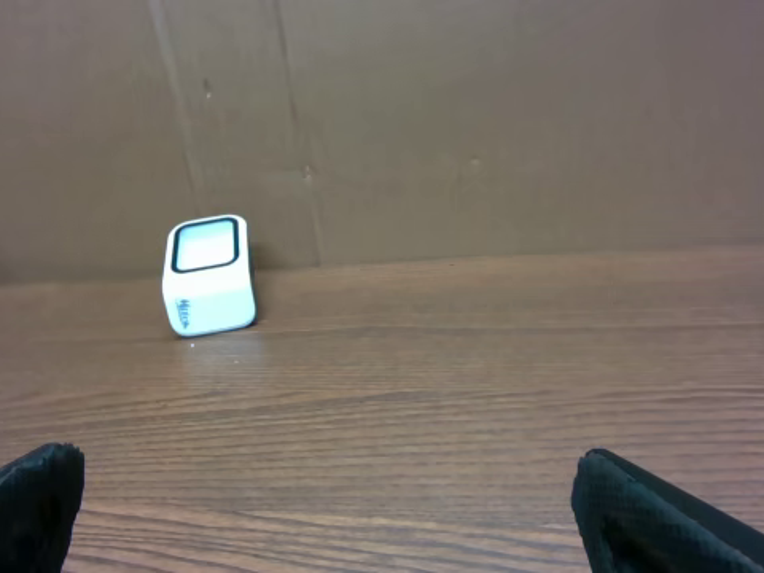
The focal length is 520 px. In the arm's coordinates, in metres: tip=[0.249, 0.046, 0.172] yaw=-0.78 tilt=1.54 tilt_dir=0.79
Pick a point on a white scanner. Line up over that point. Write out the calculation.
White scanner: at (209, 276)
Going straight down, the gripper lands: below the picture
Gap right in the picture ≈ -0.139 m
Gap up in the picture ≈ 0.388 m
Picture right, in the arm's axes = (cos(yaw), sin(yaw)) = (cos(-0.78), sin(-0.78)) = (0.711, -0.703)
Picture up, in the arm's axes = (-sin(yaw), cos(yaw)) = (0.703, 0.711)
Move = gap right * picture right + gap up * picture up = -0.139 * (0.711, -0.703) + 0.388 * (0.703, 0.711) = (0.174, 0.374) m
New position = tip + move = (0.249, 0.046) + (0.174, 0.374) = (0.423, 0.420) m
Distance to move = sqrt(0.174^2 + 0.374^2) = 0.412 m
Lined up to begin with (within 0.02 m)? 0.412 >= 0.02, so no
